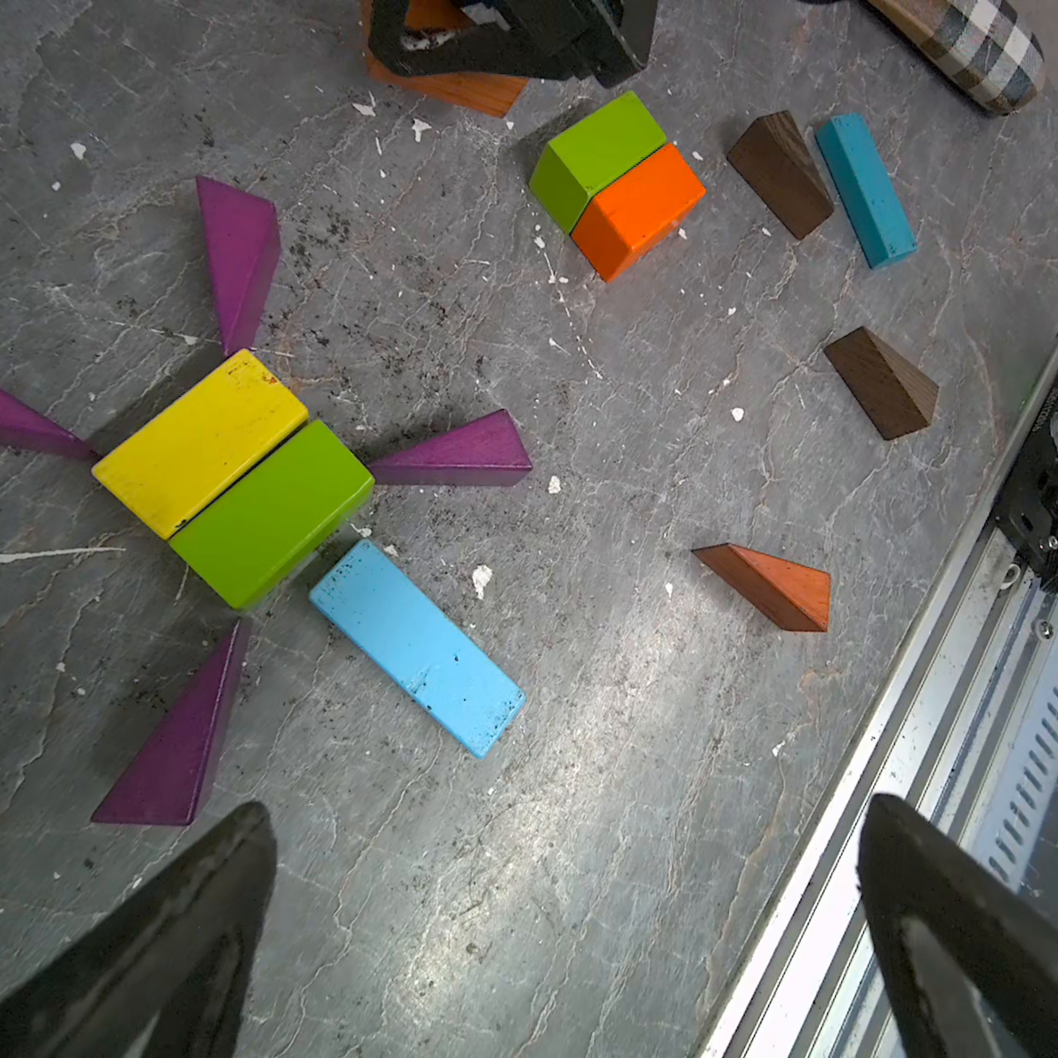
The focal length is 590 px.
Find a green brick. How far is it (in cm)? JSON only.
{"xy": [279, 512], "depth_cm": 19.7}
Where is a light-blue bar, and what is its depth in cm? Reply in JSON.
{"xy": [367, 597], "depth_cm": 21.6}
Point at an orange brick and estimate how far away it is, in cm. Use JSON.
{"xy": [643, 207], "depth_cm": 27.6}
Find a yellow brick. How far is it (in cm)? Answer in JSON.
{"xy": [190, 453], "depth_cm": 19.1}
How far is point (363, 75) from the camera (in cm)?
26.8
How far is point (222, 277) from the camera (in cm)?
20.4
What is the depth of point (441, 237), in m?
0.268
